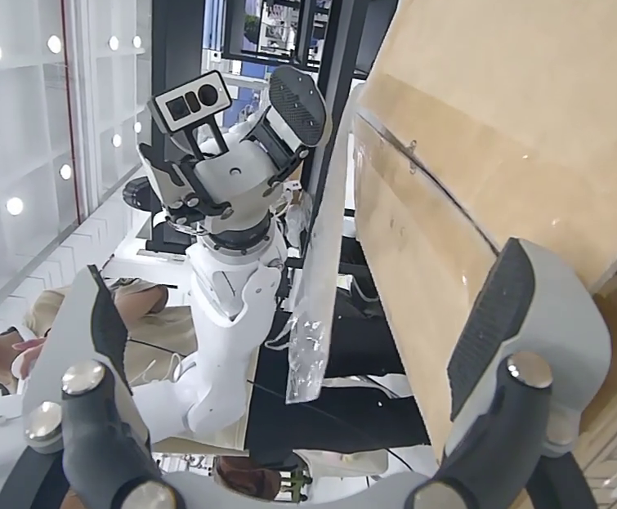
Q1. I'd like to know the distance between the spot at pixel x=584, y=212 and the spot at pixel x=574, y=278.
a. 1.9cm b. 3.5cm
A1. a

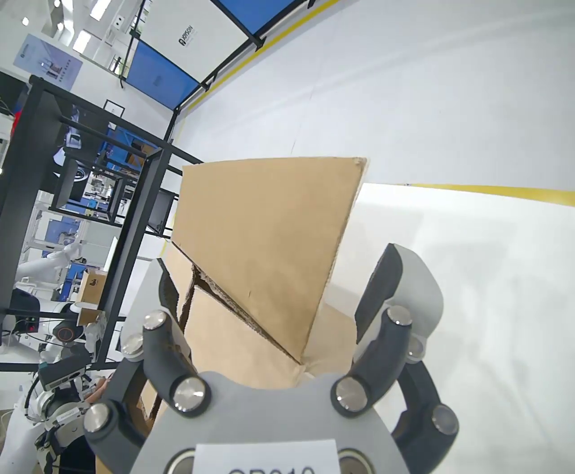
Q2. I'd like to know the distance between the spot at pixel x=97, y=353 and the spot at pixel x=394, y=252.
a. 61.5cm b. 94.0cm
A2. b

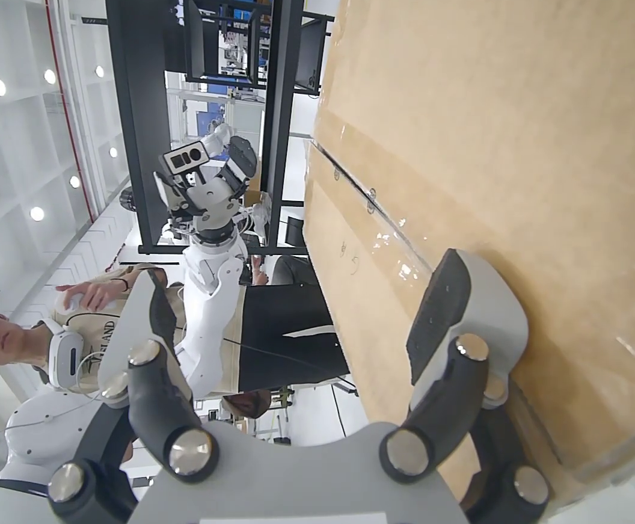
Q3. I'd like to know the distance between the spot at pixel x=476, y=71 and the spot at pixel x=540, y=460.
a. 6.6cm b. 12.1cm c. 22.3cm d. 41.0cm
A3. b

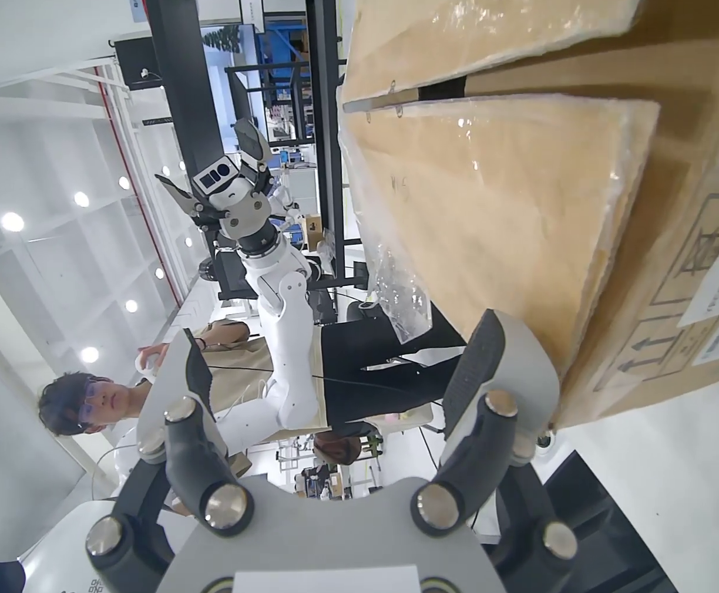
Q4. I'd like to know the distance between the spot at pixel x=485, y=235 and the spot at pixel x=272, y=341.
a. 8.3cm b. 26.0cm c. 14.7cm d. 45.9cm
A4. d

